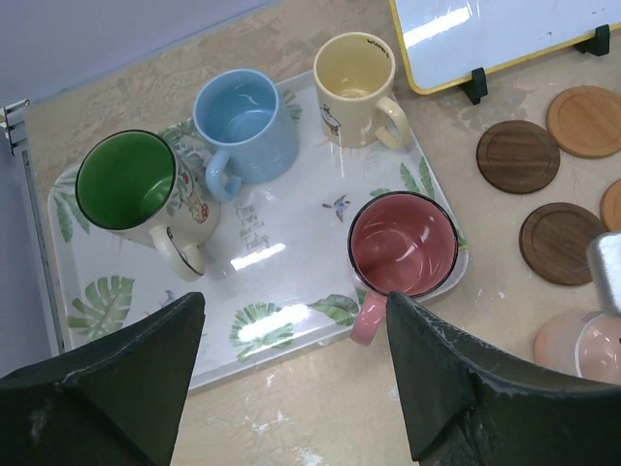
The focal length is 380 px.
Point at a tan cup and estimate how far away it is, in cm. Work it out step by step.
Pixel: (354, 67)
Edges: (350, 33), (368, 143)
Apparent size = sqrt((368 - 350)^2 + (143 - 33)^2) = 111 px
Actual size ≈ 11.6 cm
Distance from the camera = focal length * actual size / apparent size = 380 * 11.6 / 111 = 39.7 cm
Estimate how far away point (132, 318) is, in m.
0.432
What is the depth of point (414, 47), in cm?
41.7
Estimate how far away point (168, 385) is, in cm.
11.0
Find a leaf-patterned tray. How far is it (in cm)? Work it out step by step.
Pixel: (281, 290)
Edges: (64, 308), (426, 161)
Apparent size = sqrt((426 - 64)^2 + (308 - 161)^2) = 391 px
Actual size ≈ 45.4 cm
Distance from the camera = focal length * actual size / apparent size = 380 * 45.4 / 391 = 44.1 cm
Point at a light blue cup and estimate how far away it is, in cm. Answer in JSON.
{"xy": [245, 121], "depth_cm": 46.5}
